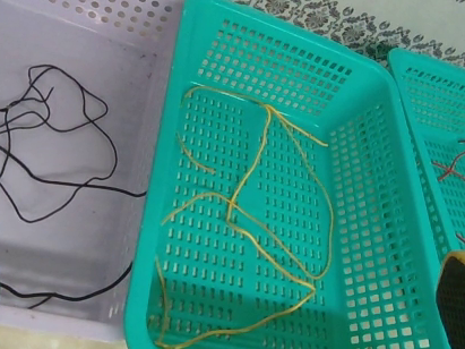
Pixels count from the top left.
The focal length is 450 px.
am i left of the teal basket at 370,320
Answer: yes
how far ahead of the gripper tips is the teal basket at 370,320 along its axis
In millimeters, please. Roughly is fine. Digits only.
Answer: 208
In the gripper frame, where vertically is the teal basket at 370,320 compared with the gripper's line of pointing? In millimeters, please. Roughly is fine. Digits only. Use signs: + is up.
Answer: -277
